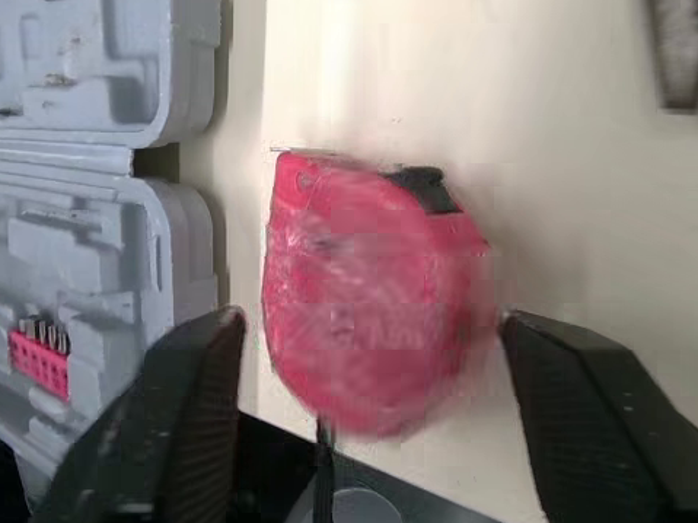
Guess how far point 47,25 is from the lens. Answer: about 7.5 inches
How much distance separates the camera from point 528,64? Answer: about 4.4 inches
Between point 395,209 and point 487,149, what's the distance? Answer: about 1.0 inches
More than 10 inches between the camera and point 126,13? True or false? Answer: false
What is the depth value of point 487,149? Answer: about 4.6 inches
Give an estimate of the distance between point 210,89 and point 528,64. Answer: about 3.2 inches
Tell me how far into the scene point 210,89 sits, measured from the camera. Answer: about 5.9 inches
